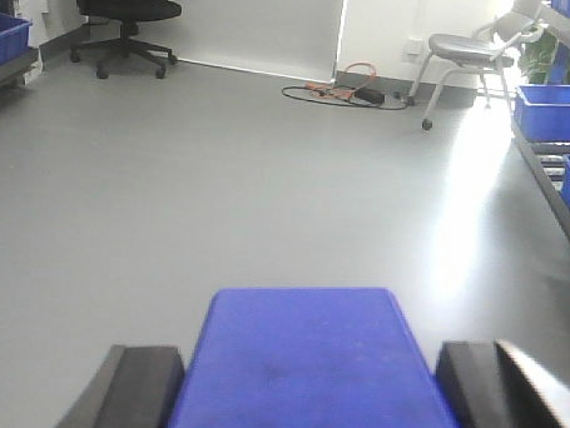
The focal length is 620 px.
Input: Between the point at (457, 124) and the grey floor @ (222, 187), which is at greater depth? Answer in JSON.
Output: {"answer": "point at (457, 124)"}
Input: So how far is the grey floor @ (222, 187) from the point at (266, 426) (cm)? Answer in JSON.
Output: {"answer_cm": 244}
Input: The point at (19, 165) closer than 200 centimetres to the lens? Answer in JSON.
Output: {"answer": false}
Input: How far is the point at (569, 145) from me, looking through this camera (cm)? Answer in JSON.
Output: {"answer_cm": 274}
Input: distance camera the point at (222, 337)
Use cm. Answer in JSON.
Output: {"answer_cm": 10}
